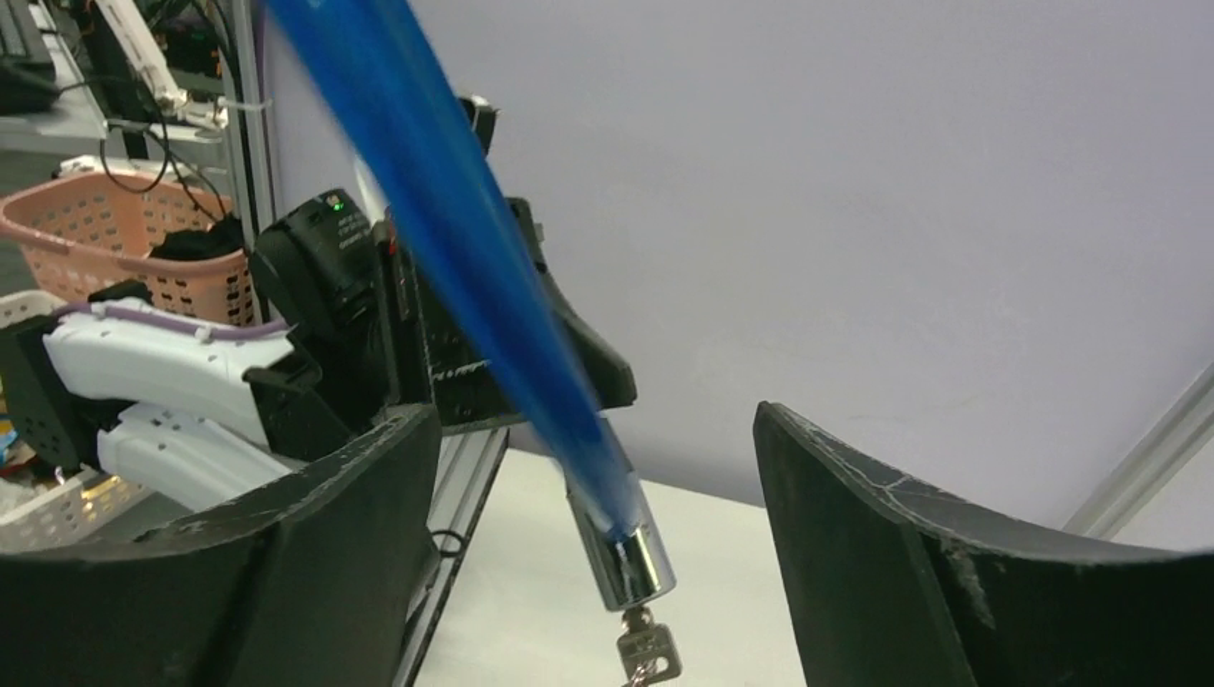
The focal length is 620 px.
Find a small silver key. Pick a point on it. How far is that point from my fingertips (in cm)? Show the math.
Where the fingertips would meet: pixel (597, 415), depth ≈ 15.0 cm
Small silver key: pixel (650, 661), depth ≈ 19.0 cm
Forward = object depth − fingertip depth = 19.0 − 15.0 = 4.0 cm
Right of the fingertips ≈ 1.6 cm
Down from the fingertips ≈ 8.1 cm
Total distance = √(forward² + right² + down²) = √(4.0² + 1.6² + 8.1²) = 9.2 cm
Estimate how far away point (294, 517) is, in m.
0.08
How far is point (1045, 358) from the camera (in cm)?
64.8
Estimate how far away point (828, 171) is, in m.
0.58
